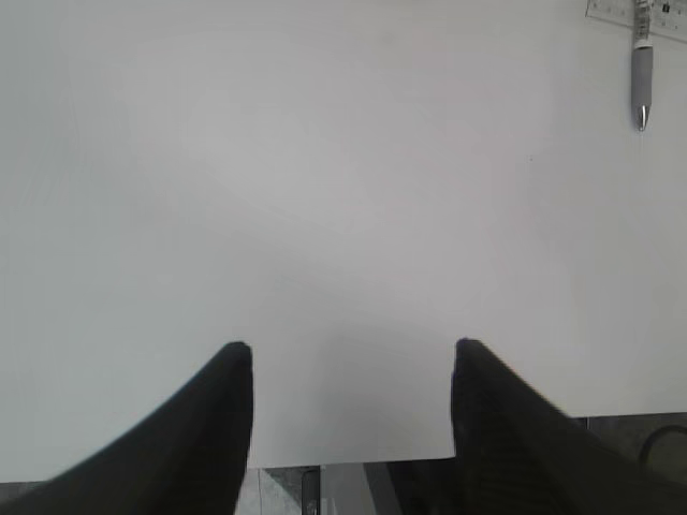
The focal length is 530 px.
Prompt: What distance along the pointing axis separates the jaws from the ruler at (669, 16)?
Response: 29.3cm more.

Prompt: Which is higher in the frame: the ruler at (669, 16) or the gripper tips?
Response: In the frame, the ruler at (669, 16) appears higher than the gripper tips.

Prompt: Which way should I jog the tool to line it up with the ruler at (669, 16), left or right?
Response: Right!

